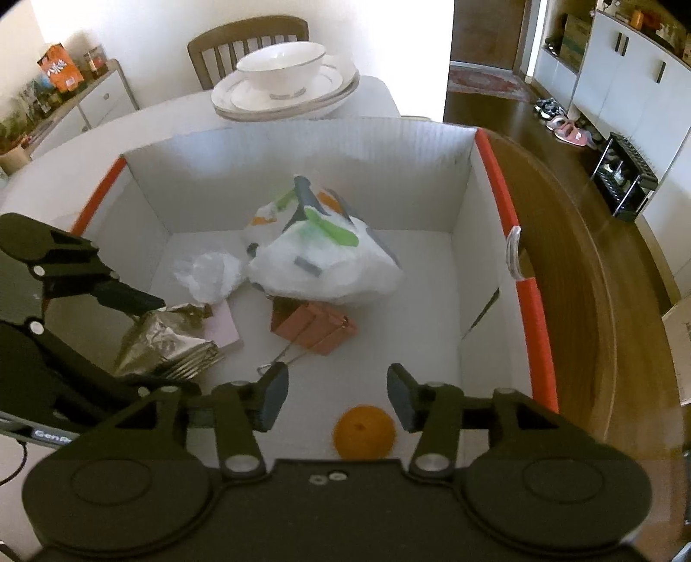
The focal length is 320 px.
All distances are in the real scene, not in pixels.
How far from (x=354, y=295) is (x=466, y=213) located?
0.112 meters

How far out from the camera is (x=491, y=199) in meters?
0.156

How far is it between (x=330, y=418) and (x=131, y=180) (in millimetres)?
251

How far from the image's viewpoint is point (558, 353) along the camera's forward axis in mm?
226

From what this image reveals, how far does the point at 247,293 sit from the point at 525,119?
2.286 metres

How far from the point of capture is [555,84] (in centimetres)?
164.8

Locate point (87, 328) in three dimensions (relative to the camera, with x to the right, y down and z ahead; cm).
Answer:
(-18.5, 2.4, 18.4)

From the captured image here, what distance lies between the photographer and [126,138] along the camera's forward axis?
0.440m

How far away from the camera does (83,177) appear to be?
0.401 meters

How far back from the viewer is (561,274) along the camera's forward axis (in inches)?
9.32

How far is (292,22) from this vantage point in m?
0.730

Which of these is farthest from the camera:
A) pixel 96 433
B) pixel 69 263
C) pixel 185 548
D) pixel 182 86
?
pixel 182 86

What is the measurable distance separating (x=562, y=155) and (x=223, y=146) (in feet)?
6.743

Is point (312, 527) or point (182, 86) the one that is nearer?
point (312, 527)

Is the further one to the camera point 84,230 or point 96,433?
point 84,230

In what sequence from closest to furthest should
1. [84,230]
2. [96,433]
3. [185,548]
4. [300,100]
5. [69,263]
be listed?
[185,548] → [96,433] → [69,263] → [84,230] → [300,100]

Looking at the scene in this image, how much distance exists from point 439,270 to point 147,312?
8.60 inches

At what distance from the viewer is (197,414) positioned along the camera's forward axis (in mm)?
82

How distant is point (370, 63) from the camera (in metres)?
0.952

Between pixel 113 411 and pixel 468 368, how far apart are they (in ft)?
0.658

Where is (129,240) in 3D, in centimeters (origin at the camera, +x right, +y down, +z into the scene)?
(-17.9, -4.8, 23.2)

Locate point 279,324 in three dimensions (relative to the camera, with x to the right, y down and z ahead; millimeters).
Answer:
(-35, 16, 188)

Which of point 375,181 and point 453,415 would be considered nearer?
point 453,415
